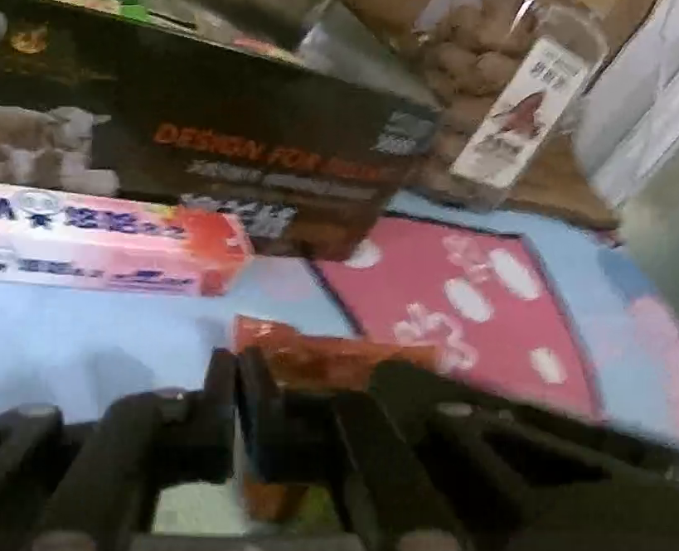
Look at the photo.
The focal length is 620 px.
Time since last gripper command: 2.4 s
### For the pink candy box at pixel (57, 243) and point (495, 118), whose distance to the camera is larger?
Point (495, 118)

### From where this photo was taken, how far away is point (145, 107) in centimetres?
17.2 cm

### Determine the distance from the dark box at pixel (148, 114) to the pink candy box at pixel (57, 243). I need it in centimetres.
4.8 cm

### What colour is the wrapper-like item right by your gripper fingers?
It is mainly orange.

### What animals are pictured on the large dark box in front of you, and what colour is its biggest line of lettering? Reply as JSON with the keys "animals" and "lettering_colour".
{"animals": "sheep", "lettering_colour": "orange-red"}

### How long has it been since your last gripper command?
2.4 s

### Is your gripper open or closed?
Your gripper looks at least partly open, with its fingers apart.

